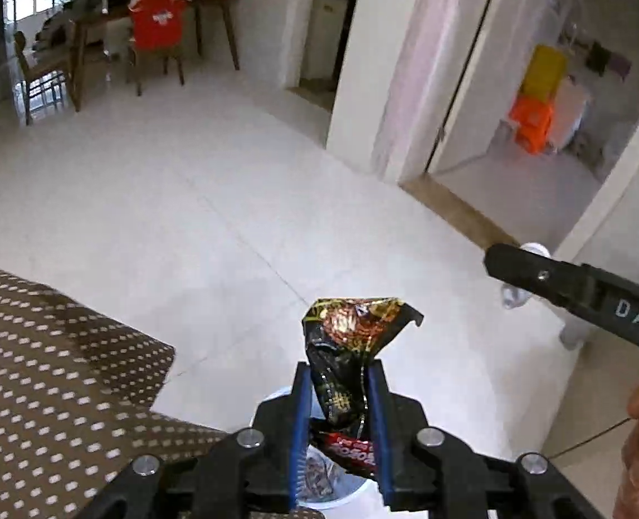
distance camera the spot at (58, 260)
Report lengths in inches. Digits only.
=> 41.1
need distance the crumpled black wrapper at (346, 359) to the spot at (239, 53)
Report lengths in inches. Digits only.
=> 129.4
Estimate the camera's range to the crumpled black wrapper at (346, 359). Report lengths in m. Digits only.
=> 0.123
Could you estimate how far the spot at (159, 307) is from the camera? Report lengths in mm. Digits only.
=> 991
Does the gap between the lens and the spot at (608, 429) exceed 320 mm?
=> Yes
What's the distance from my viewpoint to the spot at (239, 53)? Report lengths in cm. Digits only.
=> 267.8
